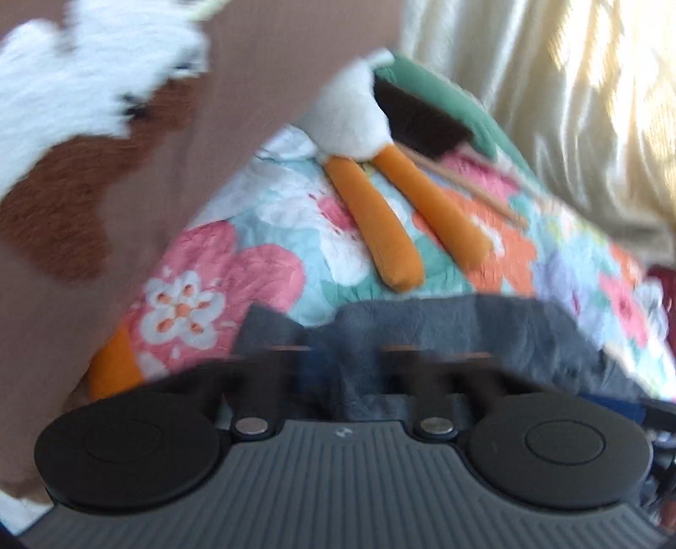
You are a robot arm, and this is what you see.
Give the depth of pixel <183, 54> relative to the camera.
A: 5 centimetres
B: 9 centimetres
B
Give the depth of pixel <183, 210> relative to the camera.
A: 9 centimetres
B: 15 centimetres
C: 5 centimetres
B
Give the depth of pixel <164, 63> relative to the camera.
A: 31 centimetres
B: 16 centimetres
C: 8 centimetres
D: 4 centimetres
C
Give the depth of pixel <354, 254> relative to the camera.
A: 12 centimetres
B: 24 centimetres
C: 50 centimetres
B
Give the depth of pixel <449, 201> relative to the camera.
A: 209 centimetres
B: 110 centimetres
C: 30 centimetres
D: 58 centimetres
C
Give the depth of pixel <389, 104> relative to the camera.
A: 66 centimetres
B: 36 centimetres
B
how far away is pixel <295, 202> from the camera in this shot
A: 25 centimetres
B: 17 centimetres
A
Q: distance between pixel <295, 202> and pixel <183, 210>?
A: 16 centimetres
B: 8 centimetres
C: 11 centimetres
C
